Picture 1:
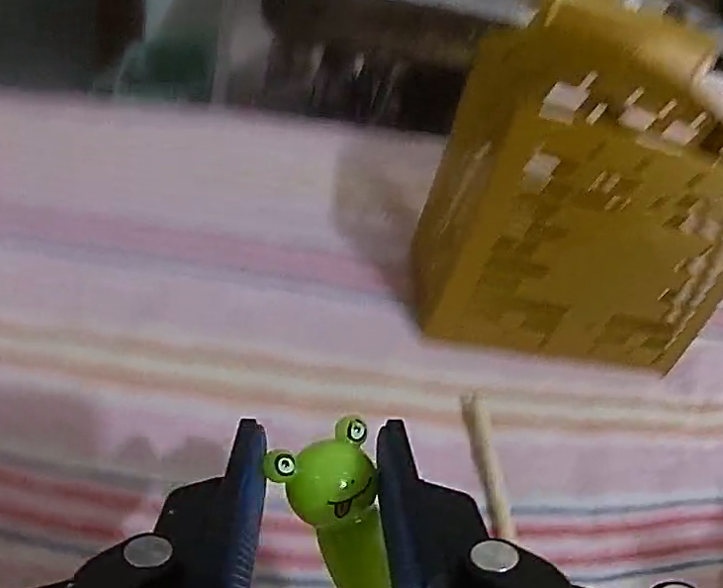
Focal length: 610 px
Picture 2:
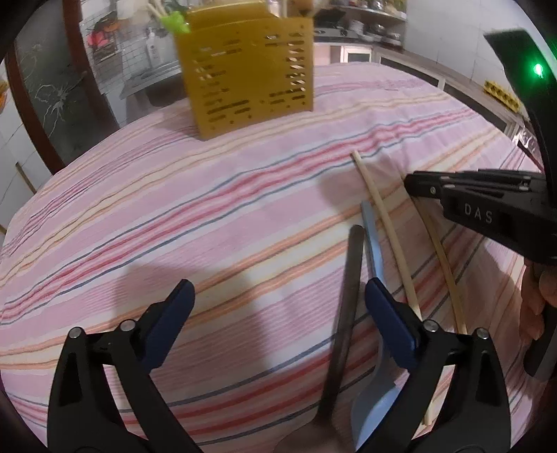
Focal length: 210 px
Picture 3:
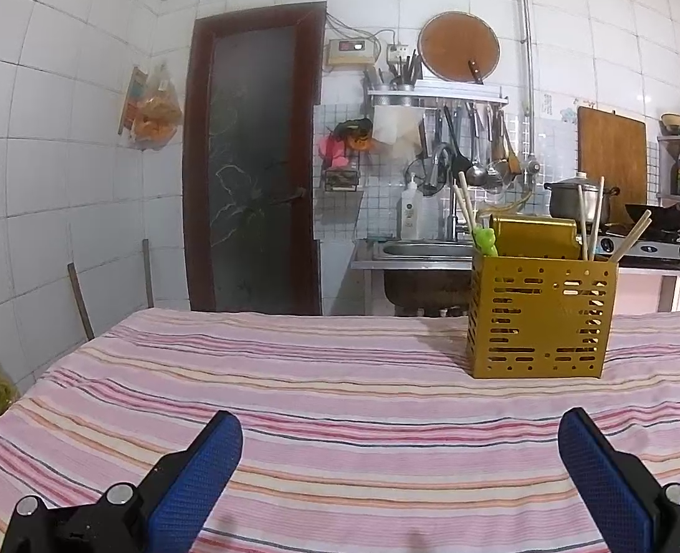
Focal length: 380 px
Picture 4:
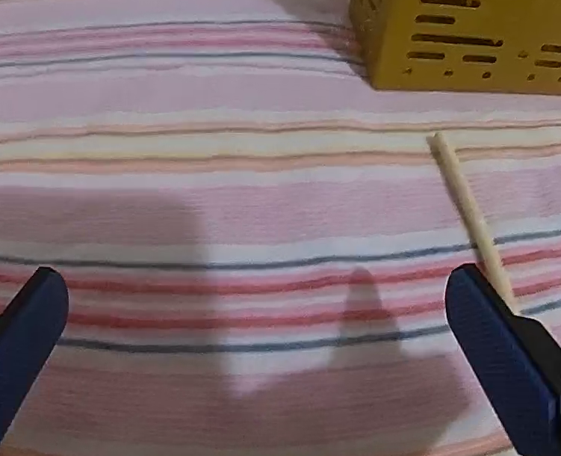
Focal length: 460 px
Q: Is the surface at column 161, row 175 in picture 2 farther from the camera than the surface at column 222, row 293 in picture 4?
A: Yes.
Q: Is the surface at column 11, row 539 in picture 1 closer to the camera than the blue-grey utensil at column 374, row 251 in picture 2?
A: No.
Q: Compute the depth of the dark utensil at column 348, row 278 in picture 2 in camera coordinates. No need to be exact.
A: 0.12 metres.
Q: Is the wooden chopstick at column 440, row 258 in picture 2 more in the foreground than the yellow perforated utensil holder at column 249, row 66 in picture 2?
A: Yes.
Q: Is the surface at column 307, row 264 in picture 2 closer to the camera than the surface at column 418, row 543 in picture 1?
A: No.
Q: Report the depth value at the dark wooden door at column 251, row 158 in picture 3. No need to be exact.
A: 1.67 metres.
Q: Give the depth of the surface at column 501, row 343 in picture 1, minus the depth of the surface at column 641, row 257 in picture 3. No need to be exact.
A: -0.80 metres.
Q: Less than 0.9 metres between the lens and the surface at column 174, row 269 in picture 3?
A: No.
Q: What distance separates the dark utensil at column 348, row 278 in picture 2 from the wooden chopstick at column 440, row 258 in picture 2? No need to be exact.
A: 0.07 metres.
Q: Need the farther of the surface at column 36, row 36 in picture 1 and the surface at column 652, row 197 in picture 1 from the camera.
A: The surface at column 36, row 36 in picture 1.
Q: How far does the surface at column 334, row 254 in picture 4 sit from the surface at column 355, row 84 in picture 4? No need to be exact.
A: 0.10 metres.
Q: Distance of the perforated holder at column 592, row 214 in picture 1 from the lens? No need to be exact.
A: 0.24 metres.
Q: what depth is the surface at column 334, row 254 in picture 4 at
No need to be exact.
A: 0.17 metres.
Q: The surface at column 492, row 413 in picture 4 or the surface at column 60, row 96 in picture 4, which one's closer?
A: The surface at column 492, row 413 in picture 4.
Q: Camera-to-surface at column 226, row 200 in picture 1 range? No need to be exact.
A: 0.32 metres.
